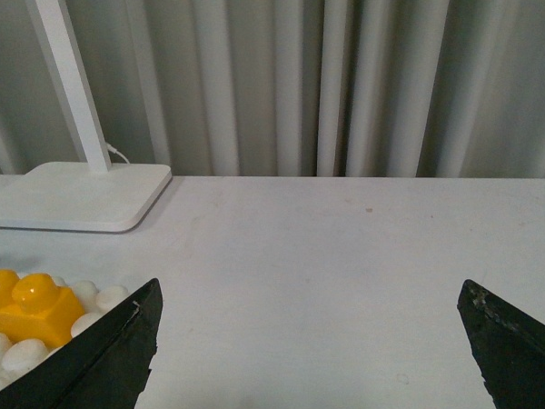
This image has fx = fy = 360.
I wonder if pixel <460, 148> is further away from the camera than pixel <381, 286>.
a. Yes b. No
Answer: a
From this vantage point, how far off is pixel <361, 344>?
a. 14.6 centimetres b. 28.3 centimetres
Answer: b
As seen in the photo, which lies farther from the camera: pixel <26, 117> or pixel <183, 332>?
a. pixel <26, 117> b. pixel <183, 332>
Answer: a
What's the depth to pixel <11, 122>?
a. 156.5 centimetres b. 95.1 centimetres c. 57.9 centimetres d. 257.4 centimetres
Answer: c
